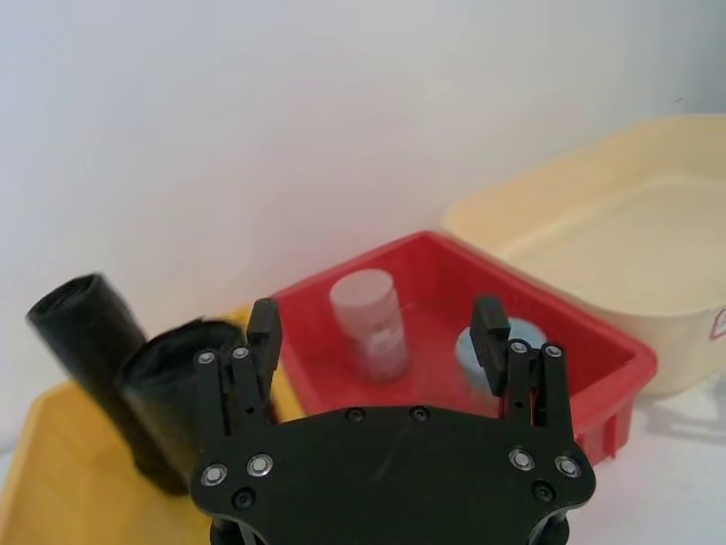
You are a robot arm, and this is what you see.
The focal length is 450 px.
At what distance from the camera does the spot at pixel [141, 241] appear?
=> Roughly 0.379 metres from the viewpoint.
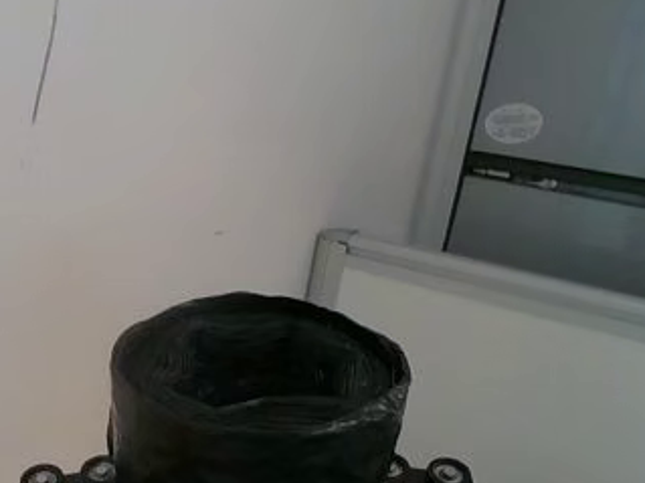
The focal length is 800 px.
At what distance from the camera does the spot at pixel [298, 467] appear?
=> Roughly 0.125 metres from the viewpoint.
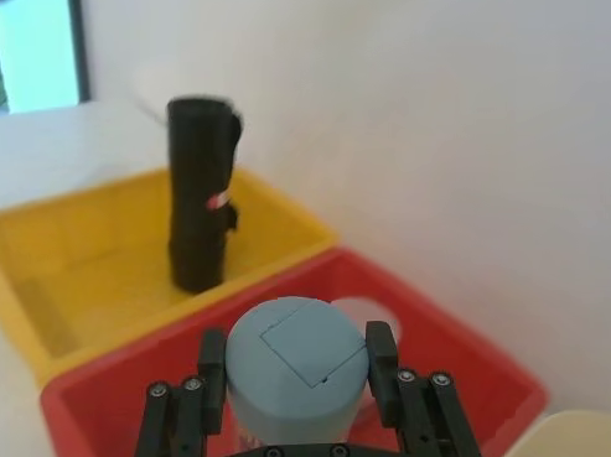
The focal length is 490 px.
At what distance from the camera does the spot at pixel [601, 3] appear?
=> Roughly 0.261 metres from the viewpoint.
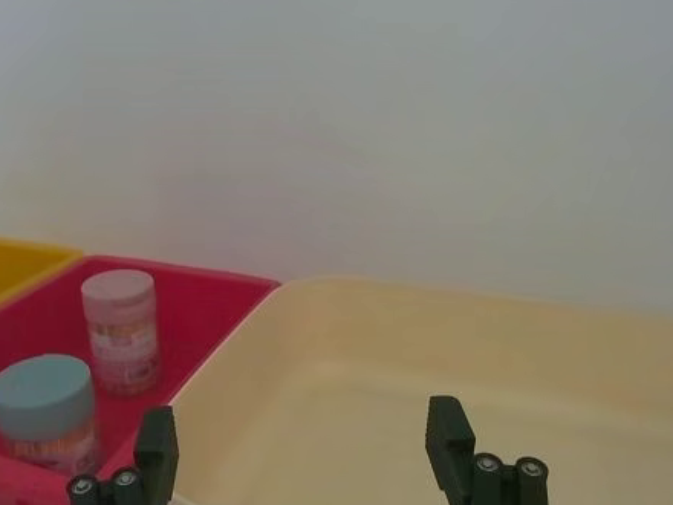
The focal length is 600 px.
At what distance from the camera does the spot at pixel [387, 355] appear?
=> Roughly 0.427 metres from the viewpoint.
